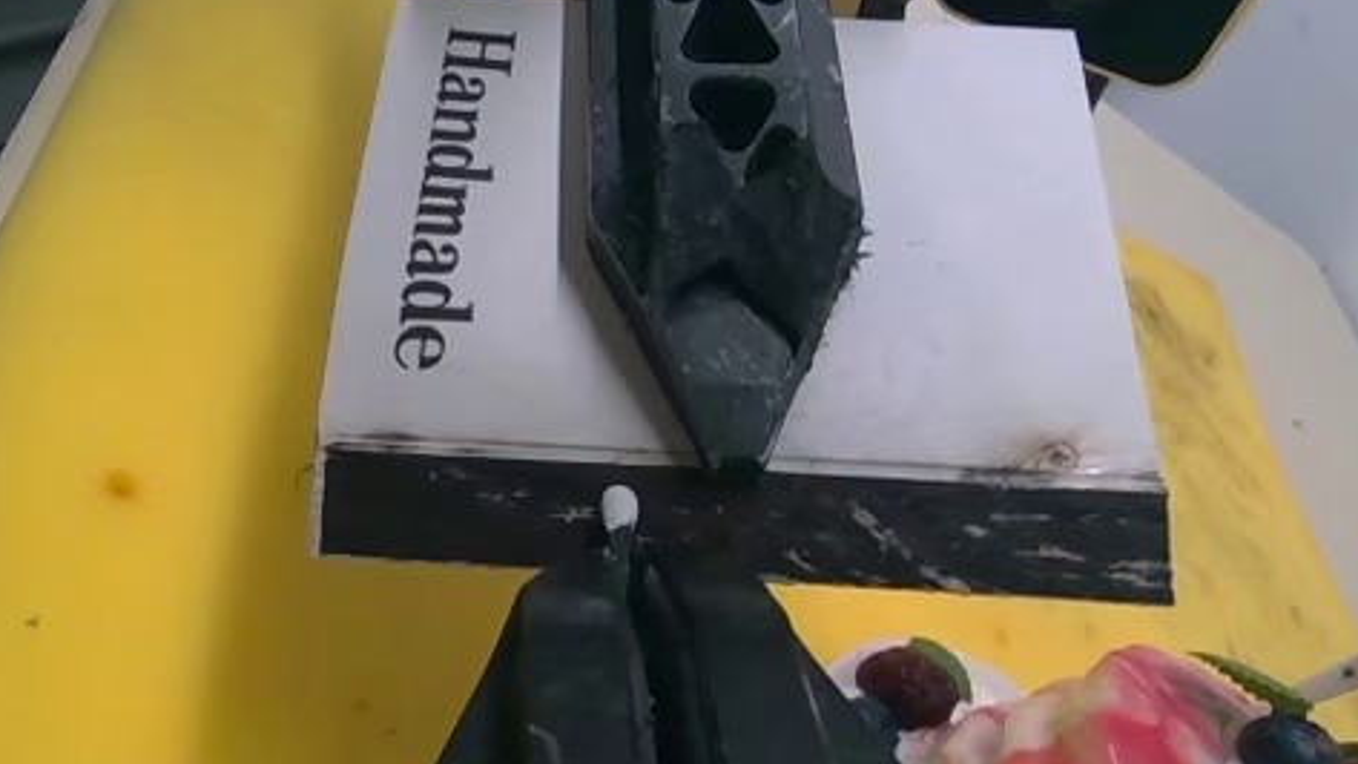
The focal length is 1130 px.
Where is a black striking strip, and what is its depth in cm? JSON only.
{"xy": [440, 509], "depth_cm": 11.2}
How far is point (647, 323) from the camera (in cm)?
11.2
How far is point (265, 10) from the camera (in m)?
0.28
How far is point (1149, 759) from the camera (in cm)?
18.4
